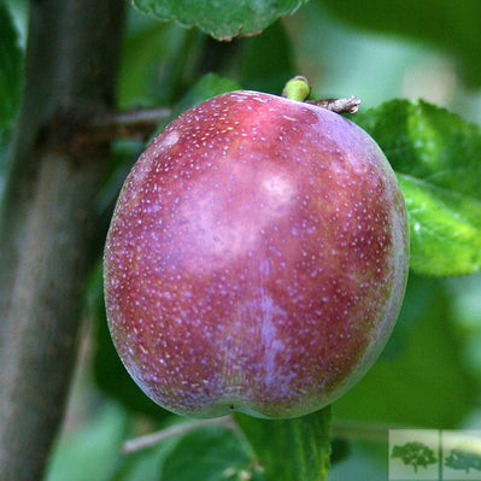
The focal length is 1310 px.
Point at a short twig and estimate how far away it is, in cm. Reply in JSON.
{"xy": [175, 433], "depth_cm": 25.3}
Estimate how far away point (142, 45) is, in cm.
33.5
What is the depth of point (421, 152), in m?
0.219
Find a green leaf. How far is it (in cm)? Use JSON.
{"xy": [451, 185], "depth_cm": 21.9}
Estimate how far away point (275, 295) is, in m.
0.186
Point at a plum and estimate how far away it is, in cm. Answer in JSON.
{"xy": [256, 259], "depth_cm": 18.6}
